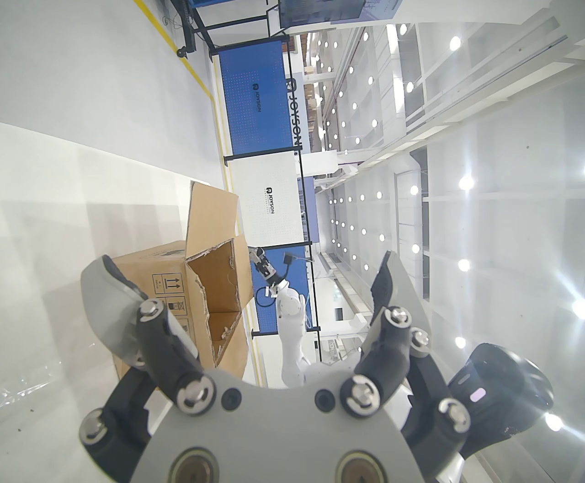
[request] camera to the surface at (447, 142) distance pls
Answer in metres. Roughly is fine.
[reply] Approximately 3.7 m.
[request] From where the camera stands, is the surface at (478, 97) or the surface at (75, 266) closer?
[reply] The surface at (75, 266).
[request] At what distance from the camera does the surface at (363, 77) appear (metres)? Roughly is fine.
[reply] The camera is 5.2 m from the surface at (363, 77).
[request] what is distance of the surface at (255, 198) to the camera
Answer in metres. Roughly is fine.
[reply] It's 3.3 m away.
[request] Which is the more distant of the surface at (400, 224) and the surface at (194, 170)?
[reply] It's the surface at (400, 224).
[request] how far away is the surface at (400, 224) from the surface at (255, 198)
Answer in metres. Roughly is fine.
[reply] About 3.8 m apart.
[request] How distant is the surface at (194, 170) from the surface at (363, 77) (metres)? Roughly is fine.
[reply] 5.4 m
